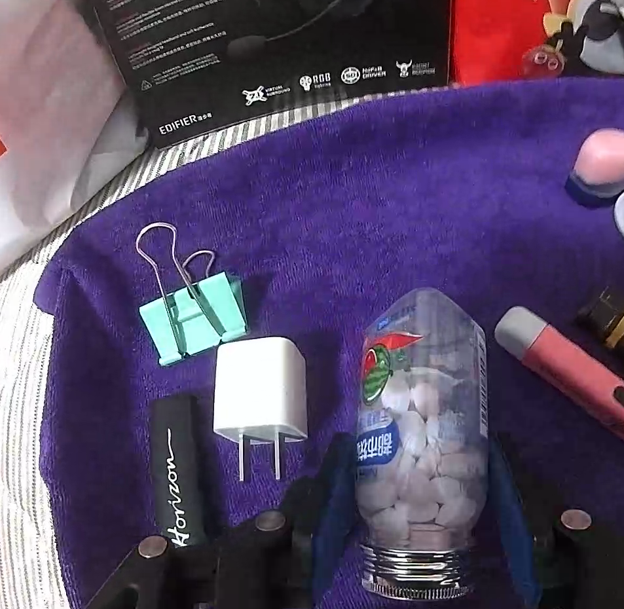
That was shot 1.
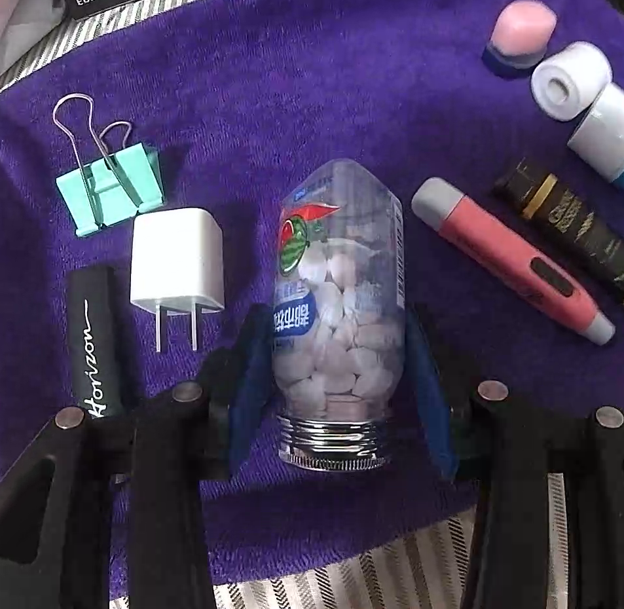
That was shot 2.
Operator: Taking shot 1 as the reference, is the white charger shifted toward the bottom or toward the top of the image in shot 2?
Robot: Toward the top
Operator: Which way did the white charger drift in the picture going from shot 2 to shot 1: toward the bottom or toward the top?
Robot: Toward the bottom
